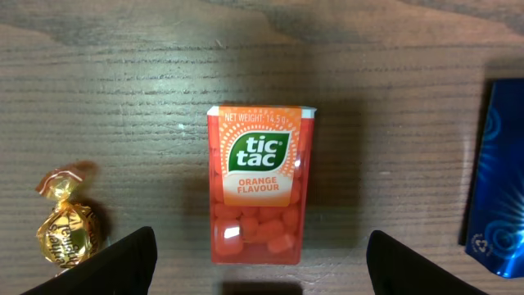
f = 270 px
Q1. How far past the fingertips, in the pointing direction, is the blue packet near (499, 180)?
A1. 2.3 centimeters

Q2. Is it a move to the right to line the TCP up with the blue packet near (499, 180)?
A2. Yes

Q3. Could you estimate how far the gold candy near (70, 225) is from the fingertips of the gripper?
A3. 7.3 centimeters

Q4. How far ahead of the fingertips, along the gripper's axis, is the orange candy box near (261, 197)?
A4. 0.9 centimeters

